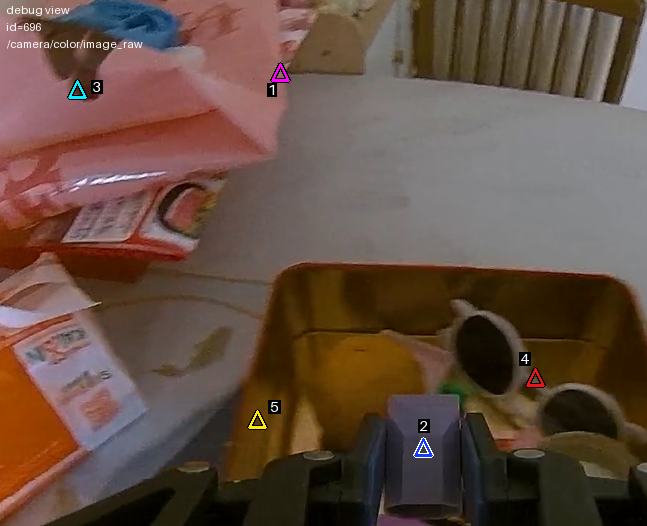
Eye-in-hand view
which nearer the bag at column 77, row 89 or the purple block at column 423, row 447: purple block
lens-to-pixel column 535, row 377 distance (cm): 29.2
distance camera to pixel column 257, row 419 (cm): 24.0
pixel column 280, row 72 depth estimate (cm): 33.0
